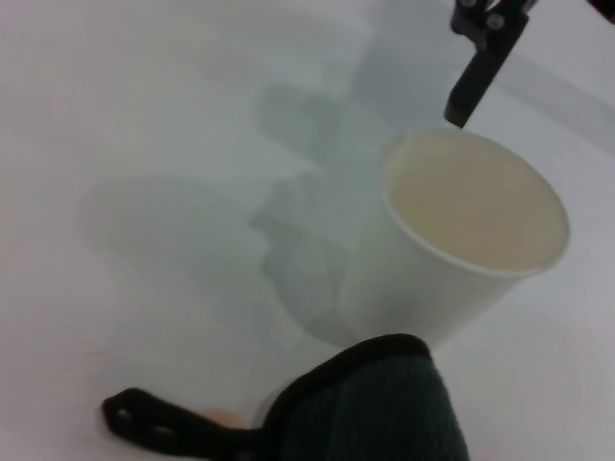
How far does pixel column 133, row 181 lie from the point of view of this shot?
27.5 centimeters
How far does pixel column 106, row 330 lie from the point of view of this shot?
22.6 centimeters
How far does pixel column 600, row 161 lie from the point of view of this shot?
39.4 centimeters
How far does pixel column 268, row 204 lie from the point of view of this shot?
29.0 centimeters
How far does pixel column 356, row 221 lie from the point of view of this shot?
29.9 centimeters
